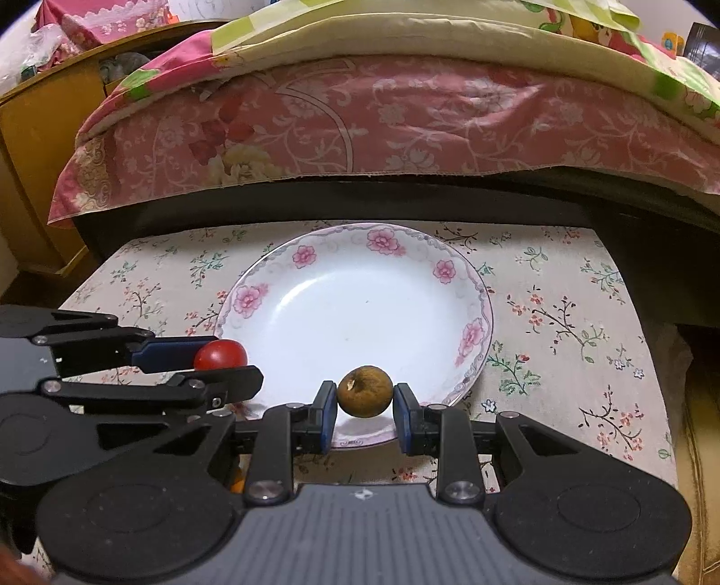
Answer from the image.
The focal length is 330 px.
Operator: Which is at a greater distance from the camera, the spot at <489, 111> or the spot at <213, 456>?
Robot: The spot at <489, 111>.
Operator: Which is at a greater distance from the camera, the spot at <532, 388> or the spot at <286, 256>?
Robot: The spot at <286, 256>.
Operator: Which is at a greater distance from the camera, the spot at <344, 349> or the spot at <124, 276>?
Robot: The spot at <124, 276>.
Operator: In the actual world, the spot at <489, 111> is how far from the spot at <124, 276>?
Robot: ~0.408 metres.
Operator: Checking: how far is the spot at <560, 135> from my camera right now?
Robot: ~0.217 metres.
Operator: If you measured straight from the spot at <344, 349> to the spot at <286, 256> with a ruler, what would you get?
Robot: ~0.090 metres.
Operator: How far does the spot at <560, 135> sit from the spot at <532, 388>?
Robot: ~0.206 metres.
